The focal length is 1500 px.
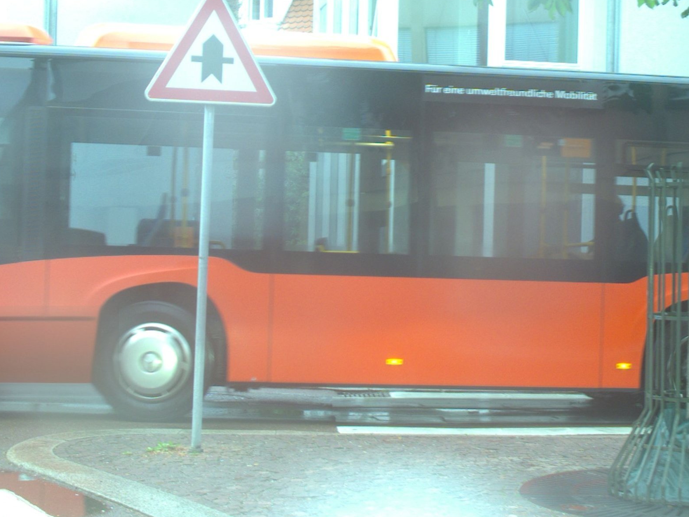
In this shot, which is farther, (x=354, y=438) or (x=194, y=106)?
(x=354, y=438)

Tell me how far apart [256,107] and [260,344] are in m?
2.88

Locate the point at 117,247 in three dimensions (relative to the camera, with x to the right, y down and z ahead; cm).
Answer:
(-170, -8, 1127)

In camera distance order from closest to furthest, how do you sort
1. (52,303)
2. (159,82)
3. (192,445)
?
(159,82)
(192,445)
(52,303)

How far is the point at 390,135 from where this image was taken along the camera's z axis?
1173 centimetres

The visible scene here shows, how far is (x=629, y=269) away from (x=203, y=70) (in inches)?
162

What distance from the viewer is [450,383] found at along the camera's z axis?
11786 mm

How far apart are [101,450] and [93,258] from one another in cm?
204

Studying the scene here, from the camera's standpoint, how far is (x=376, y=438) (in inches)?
434

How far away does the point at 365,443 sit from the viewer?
1045 cm

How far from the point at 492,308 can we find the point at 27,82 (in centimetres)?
422

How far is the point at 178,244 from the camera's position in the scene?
11683 millimetres

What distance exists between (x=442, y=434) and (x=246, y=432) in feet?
4.87

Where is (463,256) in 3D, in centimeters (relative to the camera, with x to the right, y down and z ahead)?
(94, -1, 1188)

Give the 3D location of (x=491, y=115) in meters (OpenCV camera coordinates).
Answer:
(1.16, -1.12, 11.87)

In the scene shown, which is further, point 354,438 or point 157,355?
point 157,355

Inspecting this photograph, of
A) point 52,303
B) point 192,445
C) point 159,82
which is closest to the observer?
point 159,82

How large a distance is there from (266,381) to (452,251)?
1.78 m

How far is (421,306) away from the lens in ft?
38.7

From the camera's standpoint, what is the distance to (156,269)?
11463 mm

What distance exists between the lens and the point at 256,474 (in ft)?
29.5

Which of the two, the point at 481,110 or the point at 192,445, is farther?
the point at 481,110

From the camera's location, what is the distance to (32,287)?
1127 centimetres
